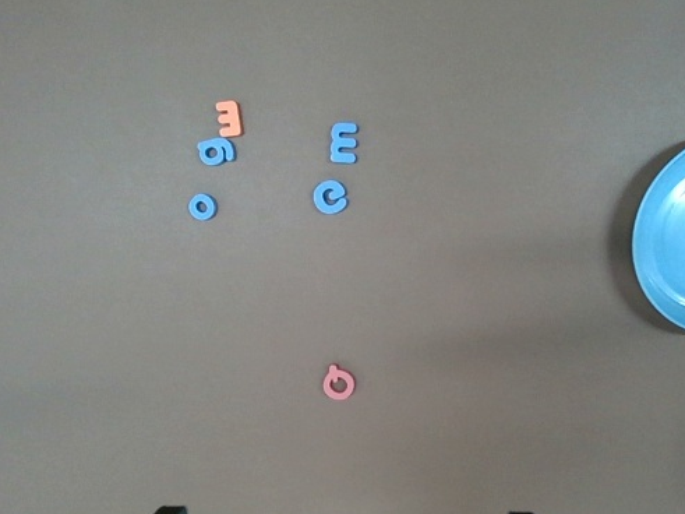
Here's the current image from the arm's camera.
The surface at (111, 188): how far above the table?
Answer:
about 0.0 centimeters
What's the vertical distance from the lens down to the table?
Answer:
about 55.1 centimeters
